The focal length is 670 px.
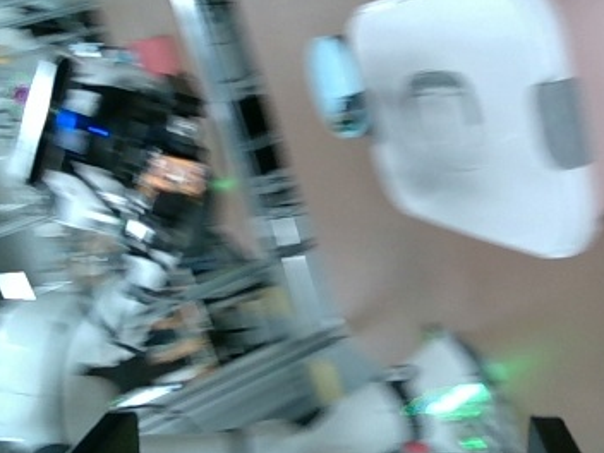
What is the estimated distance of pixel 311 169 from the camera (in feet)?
5.099

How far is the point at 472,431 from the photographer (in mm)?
1104

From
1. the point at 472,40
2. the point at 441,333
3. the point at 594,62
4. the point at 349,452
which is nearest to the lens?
the point at 594,62

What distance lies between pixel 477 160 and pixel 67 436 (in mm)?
495

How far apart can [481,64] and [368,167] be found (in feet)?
2.308

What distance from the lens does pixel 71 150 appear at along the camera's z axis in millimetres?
573

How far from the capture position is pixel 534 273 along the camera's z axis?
842mm

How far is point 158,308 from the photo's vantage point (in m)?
0.664

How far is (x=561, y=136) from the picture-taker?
18.65 inches

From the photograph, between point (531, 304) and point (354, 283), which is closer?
point (531, 304)

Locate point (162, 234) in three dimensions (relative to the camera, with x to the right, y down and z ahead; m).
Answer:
(-0.121, 0.006, 0.604)

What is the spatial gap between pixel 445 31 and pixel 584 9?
12.7cm

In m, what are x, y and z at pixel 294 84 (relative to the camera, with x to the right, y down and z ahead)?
(-0.015, -0.307, 1.436)

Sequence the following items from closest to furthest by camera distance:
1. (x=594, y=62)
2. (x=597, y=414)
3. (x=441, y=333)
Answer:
(x=594, y=62), (x=597, y=414), (x=441, y=333)

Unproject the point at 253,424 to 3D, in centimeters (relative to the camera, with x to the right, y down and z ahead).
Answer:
(-7.3, 30.9, 107.2)

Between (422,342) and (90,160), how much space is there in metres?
0.887

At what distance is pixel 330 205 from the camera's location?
1.518 meters

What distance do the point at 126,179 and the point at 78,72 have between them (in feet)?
0.330

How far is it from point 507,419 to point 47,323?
0.729 meters

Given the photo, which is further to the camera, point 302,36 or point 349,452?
point 302,36

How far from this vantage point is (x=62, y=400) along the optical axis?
71.0 cm

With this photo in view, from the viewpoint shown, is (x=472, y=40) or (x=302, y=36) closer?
(x=472, y=40)

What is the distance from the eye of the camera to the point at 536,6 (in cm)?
44.1
